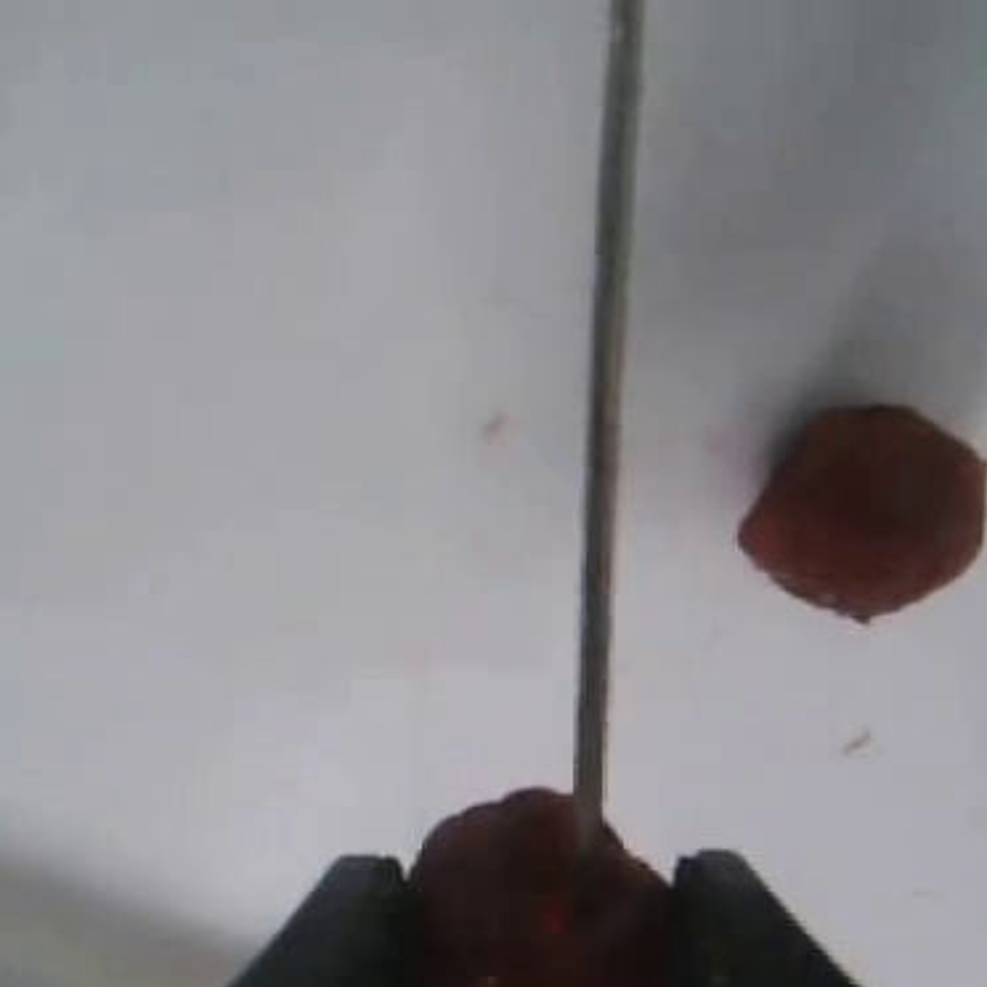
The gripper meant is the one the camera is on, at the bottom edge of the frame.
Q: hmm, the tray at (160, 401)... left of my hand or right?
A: Left.
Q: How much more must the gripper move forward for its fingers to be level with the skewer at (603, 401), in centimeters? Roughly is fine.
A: 5 centimeters.
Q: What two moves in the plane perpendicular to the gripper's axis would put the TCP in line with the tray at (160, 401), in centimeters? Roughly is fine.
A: Left 4 centimeters and up 4 centimeters.
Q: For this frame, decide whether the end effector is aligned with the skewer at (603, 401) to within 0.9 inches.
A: No.
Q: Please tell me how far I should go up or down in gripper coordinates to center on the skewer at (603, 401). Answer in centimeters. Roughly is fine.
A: Up 4 centimeters.
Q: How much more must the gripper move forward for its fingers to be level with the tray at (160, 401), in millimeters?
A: 37 millimeters.
